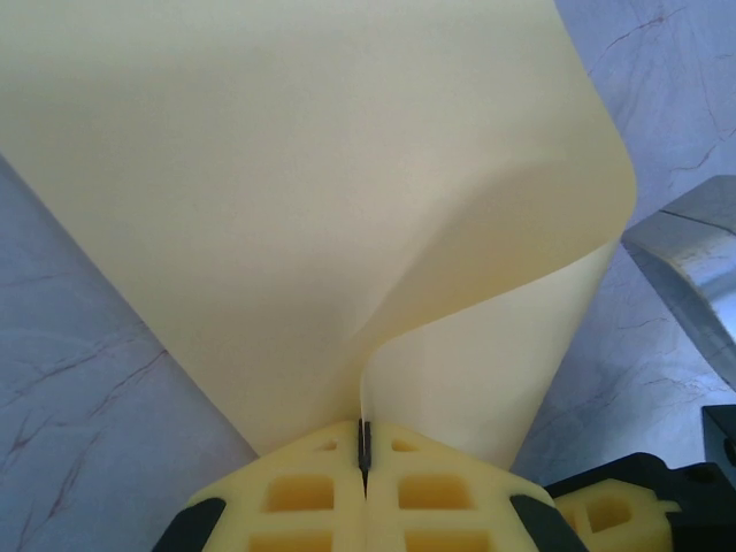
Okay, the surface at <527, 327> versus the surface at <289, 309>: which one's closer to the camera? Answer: the surface at <289, 309>
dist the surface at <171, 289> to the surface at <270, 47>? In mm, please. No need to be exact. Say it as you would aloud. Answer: forty-one millimetres
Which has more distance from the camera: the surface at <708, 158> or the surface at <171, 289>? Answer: the surface at <708, 158>
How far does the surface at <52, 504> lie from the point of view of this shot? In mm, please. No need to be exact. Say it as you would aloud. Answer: sixty-six millimetres
